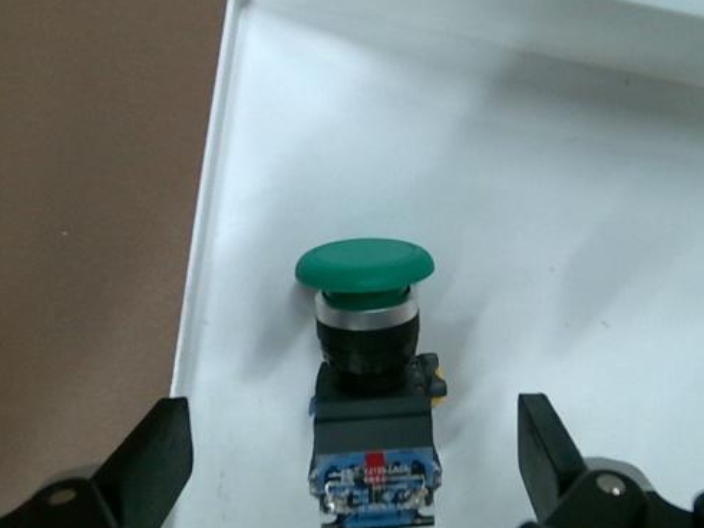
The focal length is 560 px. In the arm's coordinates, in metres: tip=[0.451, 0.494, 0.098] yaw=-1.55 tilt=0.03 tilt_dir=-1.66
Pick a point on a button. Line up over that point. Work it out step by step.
Button: at (366, 388)
Where the gripper would land: (356, 363)
Error right in the picture ≈ 0.003 m
Error up in the picture ≈ -0.009 m
Picture right, in the arm's axes = (cos(yaw), sin(yaw)) = (cos(-1.55), sin(-1.55)) = (0.021, -1.000)
Picture up, in the arm's axes = (-sin(yaw), cos(yaw)) = (1.000, 0.021)
Move = error right × picture right + error up × picture up = 0.003 × (0.021, -1.000) + (-0.009) × (1.000, 0.021) = (-0.009, -0.003) m
New position = tip + move = (0.451, 0.494) + (-0.009, -0.003) = (0.442, 0.491) m
Length of the move = √((-0.009)² + (-0.003)²) = 0.009 m
Already lined up (within 0.02 m)? 0.009 < 0.02, so yes
